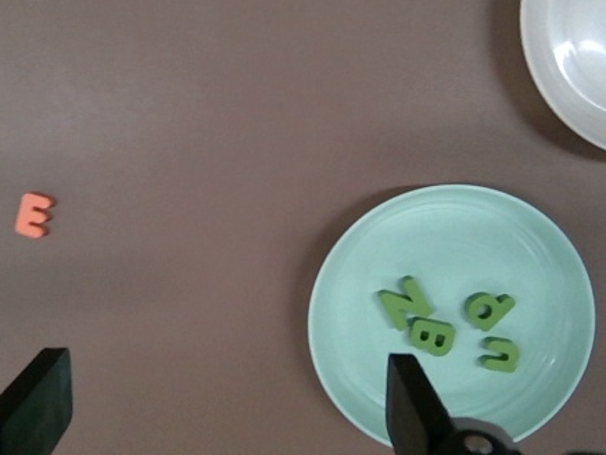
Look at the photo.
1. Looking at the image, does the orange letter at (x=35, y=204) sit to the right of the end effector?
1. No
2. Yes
1
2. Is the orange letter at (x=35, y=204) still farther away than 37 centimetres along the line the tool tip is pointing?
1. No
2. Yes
1
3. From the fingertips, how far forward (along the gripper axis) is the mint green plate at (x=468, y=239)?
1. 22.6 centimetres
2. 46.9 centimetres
1
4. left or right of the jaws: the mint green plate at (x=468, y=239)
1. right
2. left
1
